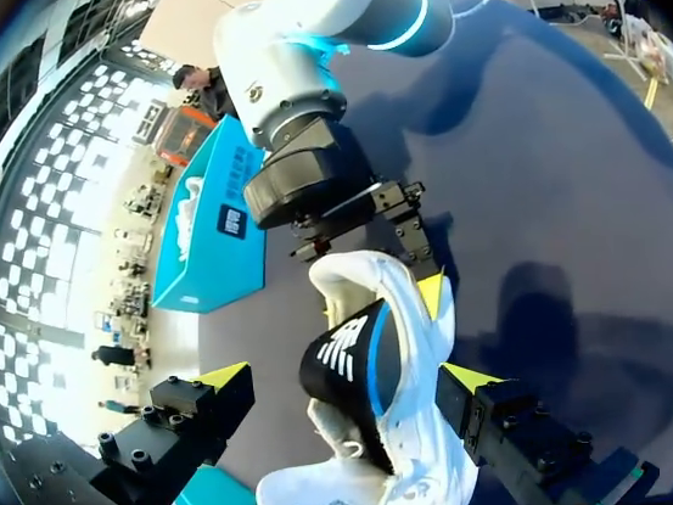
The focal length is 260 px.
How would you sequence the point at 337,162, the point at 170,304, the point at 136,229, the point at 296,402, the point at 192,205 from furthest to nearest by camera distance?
1. the point at 136,229
2. the point at 192,205
3. the point at 170,304
4. the point at 296,402
5. the point at 337,162

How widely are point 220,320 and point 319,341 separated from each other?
1.379 feet

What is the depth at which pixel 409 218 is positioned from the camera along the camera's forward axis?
0.184 meters

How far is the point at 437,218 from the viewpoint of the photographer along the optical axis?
253 millimetres

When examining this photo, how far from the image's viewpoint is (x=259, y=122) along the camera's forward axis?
184 mm

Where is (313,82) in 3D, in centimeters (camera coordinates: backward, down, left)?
(-17.7, -14.0, 2.0)

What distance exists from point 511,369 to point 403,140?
11.54 inches

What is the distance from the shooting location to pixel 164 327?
3917 millimetres

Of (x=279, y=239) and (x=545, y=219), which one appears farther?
(x=279, y=239)

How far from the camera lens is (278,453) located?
0.306 m

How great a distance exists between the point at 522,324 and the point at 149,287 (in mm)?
7304

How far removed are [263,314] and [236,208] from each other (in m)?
0.189

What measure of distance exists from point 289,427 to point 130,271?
7.418 metres

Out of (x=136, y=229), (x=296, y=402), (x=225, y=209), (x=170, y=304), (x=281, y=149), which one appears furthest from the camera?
(x=136, y=229)

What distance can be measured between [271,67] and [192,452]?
0.821ft

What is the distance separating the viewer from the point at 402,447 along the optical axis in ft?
0.371

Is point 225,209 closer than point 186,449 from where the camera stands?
No

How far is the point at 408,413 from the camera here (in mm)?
126

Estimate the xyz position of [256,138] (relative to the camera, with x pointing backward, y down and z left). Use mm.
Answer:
(-202, -101, 70)

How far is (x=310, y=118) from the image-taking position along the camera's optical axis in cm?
18.8

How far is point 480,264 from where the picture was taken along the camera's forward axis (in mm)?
211

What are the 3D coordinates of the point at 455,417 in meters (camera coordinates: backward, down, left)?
(-0.074, 0.061, -0.044)

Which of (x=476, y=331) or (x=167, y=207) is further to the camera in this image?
(x=167, y=207)
